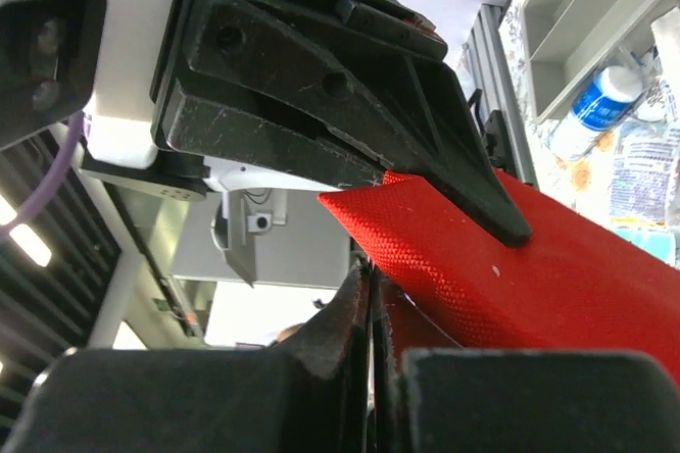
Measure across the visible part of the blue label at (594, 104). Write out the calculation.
True size ≈ 3.0 cm
Edges: (583, 95), (615, 121)
Size in pixels = √((615 - 583)² + (121 - 95)²) = 41 px
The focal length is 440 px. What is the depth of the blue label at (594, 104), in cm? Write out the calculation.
Distance = focal length · true size / size in pixels = 440 · 3.0 / 41 = 32.2 cm
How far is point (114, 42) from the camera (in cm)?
13.6
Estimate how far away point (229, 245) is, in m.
0.73
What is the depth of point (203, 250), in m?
2.46
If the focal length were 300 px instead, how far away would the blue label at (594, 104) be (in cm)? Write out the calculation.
Distance = focal length · true size / size in pixels = 300 · 3.0 / 41 = 22.0 cm
